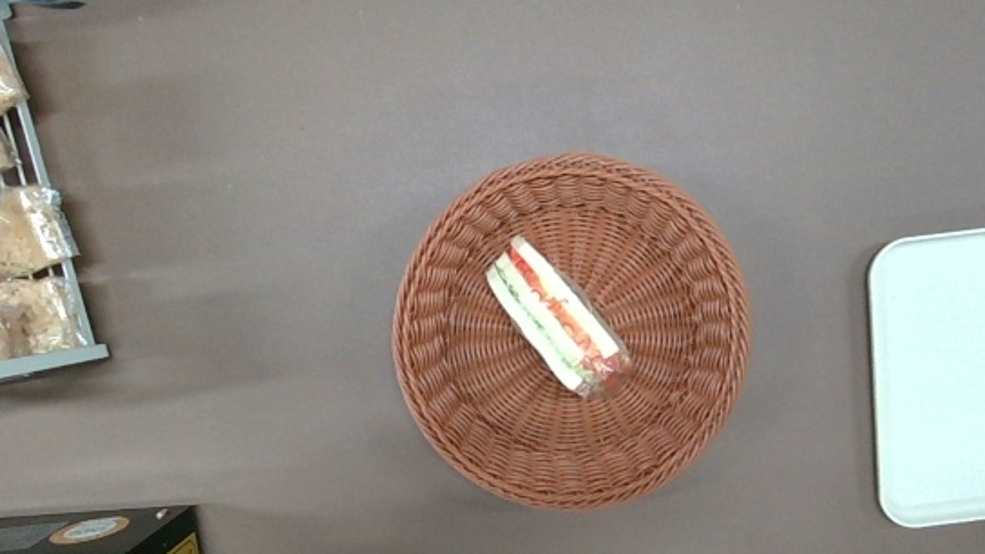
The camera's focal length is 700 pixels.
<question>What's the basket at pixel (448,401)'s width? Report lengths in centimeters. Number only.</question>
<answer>29</answer>
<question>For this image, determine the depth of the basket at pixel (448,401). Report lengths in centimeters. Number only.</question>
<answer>62</answer>
